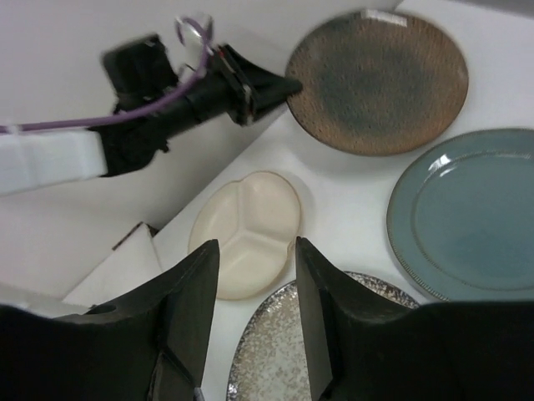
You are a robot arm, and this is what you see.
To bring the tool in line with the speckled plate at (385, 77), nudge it right.
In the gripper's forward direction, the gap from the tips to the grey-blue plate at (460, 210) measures 16 centimeters.
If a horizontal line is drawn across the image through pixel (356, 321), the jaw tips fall above it.
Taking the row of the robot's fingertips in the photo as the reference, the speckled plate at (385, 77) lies above it.
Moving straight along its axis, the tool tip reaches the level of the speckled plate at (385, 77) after 31 centimeters.
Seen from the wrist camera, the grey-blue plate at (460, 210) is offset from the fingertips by 23 centimeters to the right.
